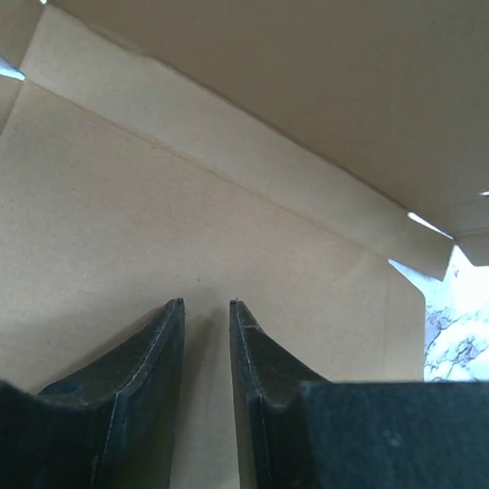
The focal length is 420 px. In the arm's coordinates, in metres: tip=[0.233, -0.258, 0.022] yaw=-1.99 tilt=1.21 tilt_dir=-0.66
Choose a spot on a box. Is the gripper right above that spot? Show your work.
Box: at (106, 186)
Where the gripper would land: (195, 314)
Offset right in the image ≈ -0.038 m
Offset up in the image ≈ 0.042 m
Image right, in the arm's axes = (cos(yaw), sin(yaw)) = (cos(-1.99), sin(-1.99)) = (-0.407, -0.913)
Image up, in the arm's axes = (-sin(yaw), cos(yaw)) = (0.913, -0.407)
Move = offset right × image right + offset up × image up = -0.038 × (-0.407, -0.913) + 0.042 × (0.913, -0.407) = (0.054, 0.018) m
Goal = tip + move = (0.233, -0.258) + (0.054, 0.018) = (0.287, -0.240) m
Distance to move = √(0.054² + 0.018²) = 0.057 m
Lined up (within 0.02 m)? 0.057 ≥ 0.02, so no
